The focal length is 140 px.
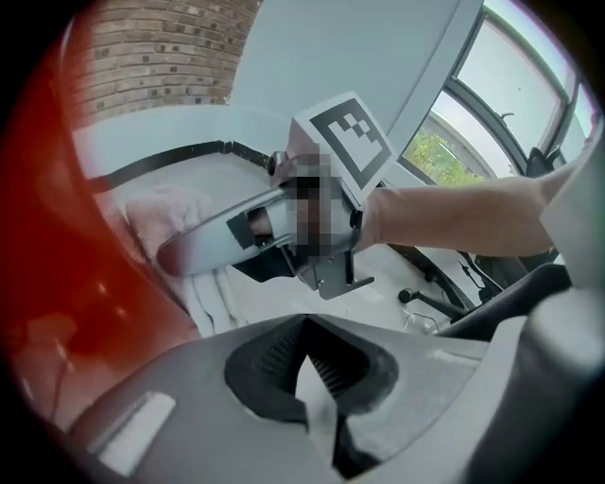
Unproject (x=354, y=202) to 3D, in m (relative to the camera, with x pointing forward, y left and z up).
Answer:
(0.097, -0.036, 0.029)

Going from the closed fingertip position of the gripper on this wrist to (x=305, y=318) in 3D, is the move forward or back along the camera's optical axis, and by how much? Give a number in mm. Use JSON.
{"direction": "back", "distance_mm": 28}

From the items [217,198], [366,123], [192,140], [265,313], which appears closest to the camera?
[366,123]

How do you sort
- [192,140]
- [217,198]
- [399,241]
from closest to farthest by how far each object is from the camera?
[399,241]
[217,198]
[192,140]

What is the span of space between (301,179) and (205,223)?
0.070 meters

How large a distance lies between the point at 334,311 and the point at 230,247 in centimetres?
41.6

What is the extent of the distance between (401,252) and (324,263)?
865mm

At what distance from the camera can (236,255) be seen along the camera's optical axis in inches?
3.73

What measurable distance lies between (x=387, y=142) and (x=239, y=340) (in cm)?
17.5

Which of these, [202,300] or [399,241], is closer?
[202,300]

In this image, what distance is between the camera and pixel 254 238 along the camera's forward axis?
9.5 cm

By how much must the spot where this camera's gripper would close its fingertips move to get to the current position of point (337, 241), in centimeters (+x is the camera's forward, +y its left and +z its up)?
(-0.5, -1.7, 5.5)

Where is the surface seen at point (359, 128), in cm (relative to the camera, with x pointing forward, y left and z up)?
(9.2, -4.5, 9.3)

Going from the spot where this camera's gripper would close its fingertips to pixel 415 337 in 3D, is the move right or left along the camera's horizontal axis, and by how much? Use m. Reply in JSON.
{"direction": "right", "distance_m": 0.037}

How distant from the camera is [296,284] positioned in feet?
1.435

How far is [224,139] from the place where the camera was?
81.3 cm

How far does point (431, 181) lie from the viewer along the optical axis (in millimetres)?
694

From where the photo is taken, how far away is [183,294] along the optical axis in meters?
0.100

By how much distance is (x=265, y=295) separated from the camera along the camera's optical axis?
0.380 metres

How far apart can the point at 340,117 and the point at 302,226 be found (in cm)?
8.9

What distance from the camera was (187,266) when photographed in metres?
0.090

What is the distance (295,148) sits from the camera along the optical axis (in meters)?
0.102

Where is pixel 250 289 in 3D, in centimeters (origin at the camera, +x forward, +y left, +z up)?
(37.6, 14.8, -13.0)

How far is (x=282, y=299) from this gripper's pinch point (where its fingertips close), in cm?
30.8

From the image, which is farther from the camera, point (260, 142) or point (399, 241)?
point (260, 142)

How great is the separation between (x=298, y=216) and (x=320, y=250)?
3.0cm

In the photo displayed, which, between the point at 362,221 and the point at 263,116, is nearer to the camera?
the point at 362,221
